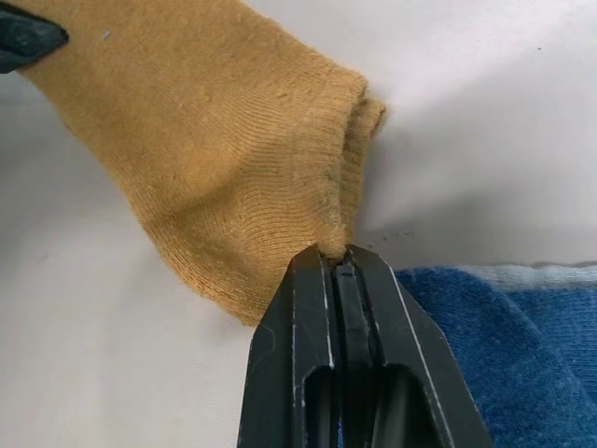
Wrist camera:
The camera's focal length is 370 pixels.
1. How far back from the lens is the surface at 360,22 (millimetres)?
152 mm.
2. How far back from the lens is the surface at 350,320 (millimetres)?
65 mm.
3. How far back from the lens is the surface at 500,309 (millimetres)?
92 mm.
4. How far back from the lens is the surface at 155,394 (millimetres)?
125 mm.
